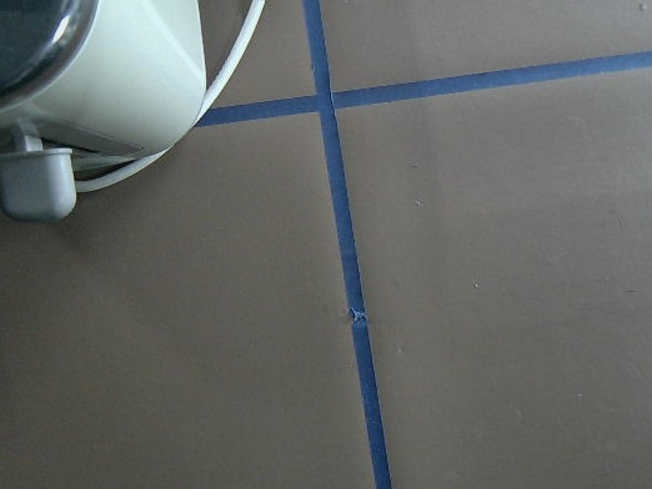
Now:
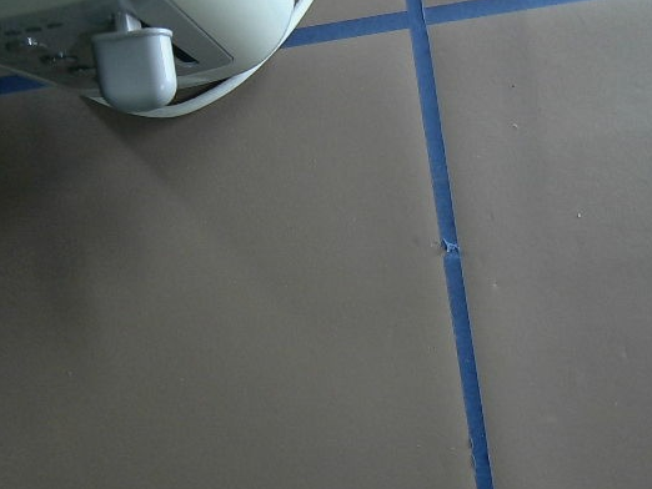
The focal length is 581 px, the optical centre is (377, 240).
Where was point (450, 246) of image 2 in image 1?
[357, 314]
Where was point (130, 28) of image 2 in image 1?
[29, 148]
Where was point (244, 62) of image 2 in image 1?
[154, 148]
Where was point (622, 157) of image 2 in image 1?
[515, 232]
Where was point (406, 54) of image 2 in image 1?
[316, 135]
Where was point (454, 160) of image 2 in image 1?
[361, 234]
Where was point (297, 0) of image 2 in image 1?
[208, 88]
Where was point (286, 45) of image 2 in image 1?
[200, 125]
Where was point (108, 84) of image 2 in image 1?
[5, 200]
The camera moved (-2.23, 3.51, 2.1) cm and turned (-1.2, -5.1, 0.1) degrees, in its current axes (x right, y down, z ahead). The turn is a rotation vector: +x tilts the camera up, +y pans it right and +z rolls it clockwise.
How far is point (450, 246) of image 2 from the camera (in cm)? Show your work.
Same point in image 1: (357, 314)
Lens distortion: small
With the camera's turn undone = (357, 314) rotated by (1.2, 5.1, -0.1) degrees = (409, 302)
Parallax in y = 302 − 246 = 56 px
Pixels from centre = 302 − 240 = 62 px
Depth = (focal length × move down − pixels from centre × move ahead) ÷ parallax = (581 × 3.51 − 62 × 2.1) ÷ 56 = (2039.31 − 130.2) ÷ 56 = 1909.11 ÷ 56 = 34.1 cm
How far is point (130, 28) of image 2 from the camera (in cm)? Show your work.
Same point in image 1: (29, 148)
Lens distortion: small
With the camera's turn undone = (29, 148) rotated by (1.2, 5.1, -0.1) degrees = (95, 141)
Parallax in y = 141 − 28 = 113 px
Pixels from centre = 141 − 240 = -99 px
Depth = (focal length × move down − pixels from centre × move ahead) ÷ parallax = (581 × 3.51 − (-99) × 2.1) ÷ 113 = (2039.31 − (-207.9)) ÷ 113 = 2247.21 ÷ 113 = 19.9 cm
